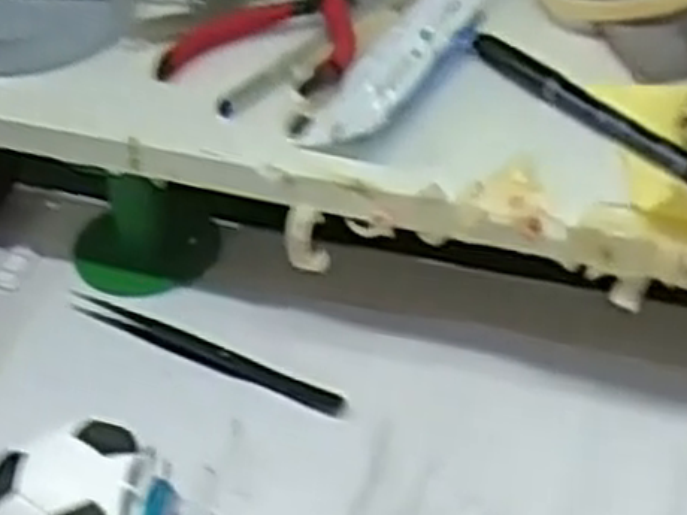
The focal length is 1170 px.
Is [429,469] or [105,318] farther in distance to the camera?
[105,318]

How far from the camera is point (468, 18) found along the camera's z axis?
1.634 feet

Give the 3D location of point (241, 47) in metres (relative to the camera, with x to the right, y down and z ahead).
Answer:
(-0.045, -0.091, 0.510)

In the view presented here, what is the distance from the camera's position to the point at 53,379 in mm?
478

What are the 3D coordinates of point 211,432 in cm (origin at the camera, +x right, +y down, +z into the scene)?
(-5.2, 6.9, 46.0)

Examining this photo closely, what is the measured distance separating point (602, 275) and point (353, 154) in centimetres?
10.1

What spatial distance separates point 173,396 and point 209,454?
3.1 cm

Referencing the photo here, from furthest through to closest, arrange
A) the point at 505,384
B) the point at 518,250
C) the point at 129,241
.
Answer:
the point at 129,241, the point at 505,384, the point at 518,250

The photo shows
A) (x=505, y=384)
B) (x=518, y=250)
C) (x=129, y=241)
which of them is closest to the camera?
(x=518, y=250)

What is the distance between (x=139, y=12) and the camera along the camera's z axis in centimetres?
54.5

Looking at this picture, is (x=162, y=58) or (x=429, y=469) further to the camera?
(x=162, y=58)

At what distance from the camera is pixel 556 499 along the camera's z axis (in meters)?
0.43

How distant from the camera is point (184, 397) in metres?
0.47

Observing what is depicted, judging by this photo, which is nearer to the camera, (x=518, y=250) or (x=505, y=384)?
(x=518, y=250)

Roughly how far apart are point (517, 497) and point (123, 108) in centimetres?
22.1

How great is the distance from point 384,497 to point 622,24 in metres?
0.23

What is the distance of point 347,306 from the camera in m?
0.51

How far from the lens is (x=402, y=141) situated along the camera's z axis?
45.2 centimetres

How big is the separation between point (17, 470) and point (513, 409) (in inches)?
8.24

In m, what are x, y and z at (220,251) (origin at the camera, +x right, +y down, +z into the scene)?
(-0.058, -0.003, 0.546)

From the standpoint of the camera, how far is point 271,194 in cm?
44.4

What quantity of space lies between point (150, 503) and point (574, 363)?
0.688ft

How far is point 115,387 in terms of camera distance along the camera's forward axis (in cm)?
47.5
